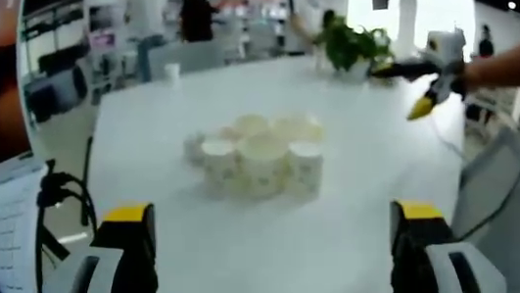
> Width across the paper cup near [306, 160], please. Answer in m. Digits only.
0.047
